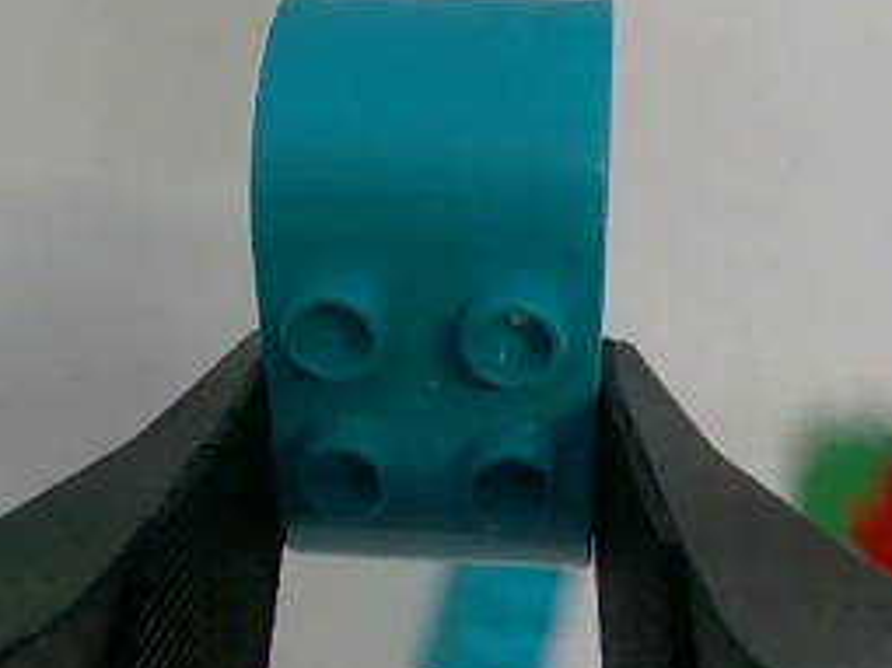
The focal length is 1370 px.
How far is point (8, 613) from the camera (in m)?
0.075
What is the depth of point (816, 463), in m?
0.447
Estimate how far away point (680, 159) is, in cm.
41.4
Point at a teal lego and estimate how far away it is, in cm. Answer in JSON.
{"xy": [435, 131], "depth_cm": 11.7}
